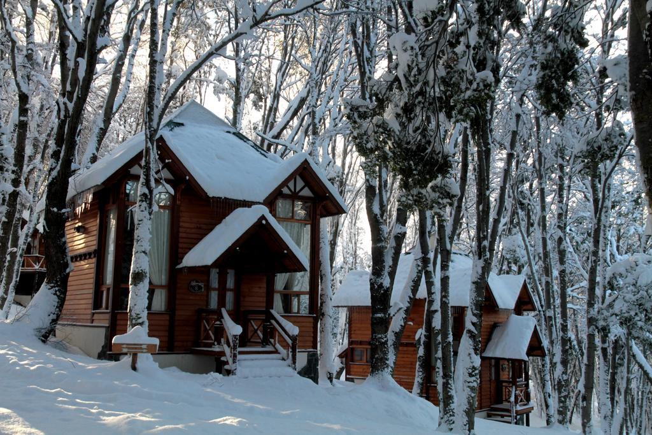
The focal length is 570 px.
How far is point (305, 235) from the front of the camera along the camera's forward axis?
16.5m

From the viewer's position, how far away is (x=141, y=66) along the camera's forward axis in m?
23.5

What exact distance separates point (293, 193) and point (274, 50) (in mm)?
9274

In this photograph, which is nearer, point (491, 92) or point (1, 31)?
point (491, 92)

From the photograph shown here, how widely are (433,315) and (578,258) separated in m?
18.8

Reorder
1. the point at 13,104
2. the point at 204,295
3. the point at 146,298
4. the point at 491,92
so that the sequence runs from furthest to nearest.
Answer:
the point at 13,104
the point at 204,295
the point at 146,298
the point at 491,92

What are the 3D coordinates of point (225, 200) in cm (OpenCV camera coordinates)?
(-257, -44, 1455)

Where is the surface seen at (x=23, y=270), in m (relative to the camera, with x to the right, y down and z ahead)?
(-13.23, 2.31, 25.00)

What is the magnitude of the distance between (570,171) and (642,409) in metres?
18.1

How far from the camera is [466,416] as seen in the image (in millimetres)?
10688

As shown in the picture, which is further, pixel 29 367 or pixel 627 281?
pixel 627 281

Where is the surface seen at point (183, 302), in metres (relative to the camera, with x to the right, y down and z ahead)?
(-3.58, 2.12, 14.34)

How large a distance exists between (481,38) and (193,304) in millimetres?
9372

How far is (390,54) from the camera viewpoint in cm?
1369

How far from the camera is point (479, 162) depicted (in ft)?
36.7

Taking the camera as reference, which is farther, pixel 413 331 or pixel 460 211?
pixel 413 331

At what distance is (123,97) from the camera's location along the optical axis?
17156mm

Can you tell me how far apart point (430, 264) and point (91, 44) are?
9.13m

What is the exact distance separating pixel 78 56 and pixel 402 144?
932cm

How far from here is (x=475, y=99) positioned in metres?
8.51

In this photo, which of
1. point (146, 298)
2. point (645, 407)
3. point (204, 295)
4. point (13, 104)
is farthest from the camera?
point (645, 407)

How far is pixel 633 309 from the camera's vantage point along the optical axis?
16891 mm

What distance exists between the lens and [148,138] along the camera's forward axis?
11656mm
